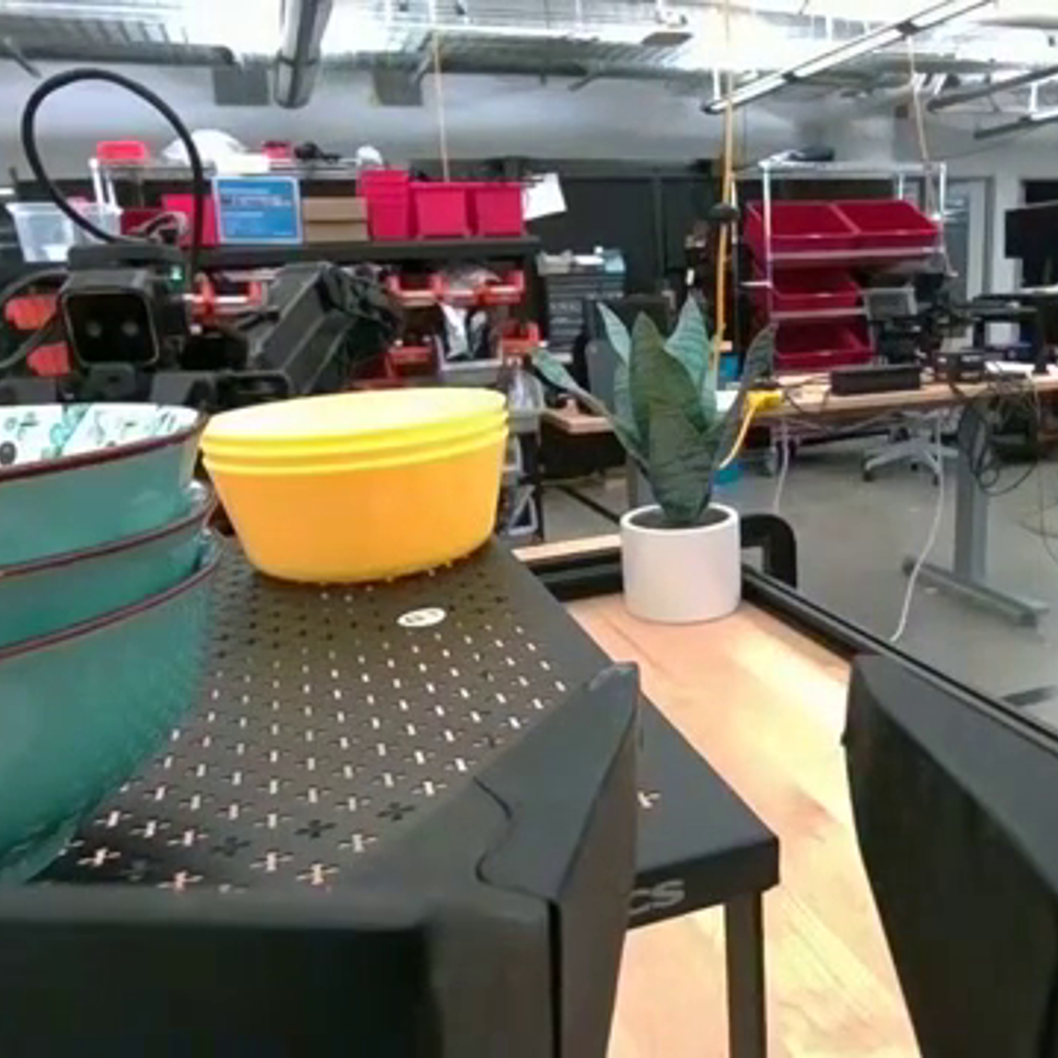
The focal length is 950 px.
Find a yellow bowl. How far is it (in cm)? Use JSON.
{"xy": [374, 518], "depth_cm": 34.3}
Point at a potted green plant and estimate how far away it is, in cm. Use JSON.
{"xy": [680, 533], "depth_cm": 72.5}
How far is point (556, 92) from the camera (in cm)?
554.6
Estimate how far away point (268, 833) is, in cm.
18.2
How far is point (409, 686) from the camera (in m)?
0.25
